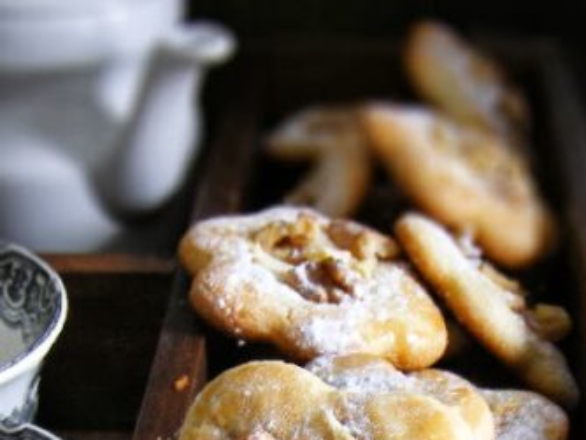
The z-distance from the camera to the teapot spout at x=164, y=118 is 23 in.
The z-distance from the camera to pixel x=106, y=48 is 22 in.
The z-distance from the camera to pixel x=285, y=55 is 26 in.
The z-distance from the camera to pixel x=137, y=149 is 23 in.
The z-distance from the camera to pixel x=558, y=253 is 22 in.
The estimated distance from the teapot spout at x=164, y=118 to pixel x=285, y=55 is 4 in.
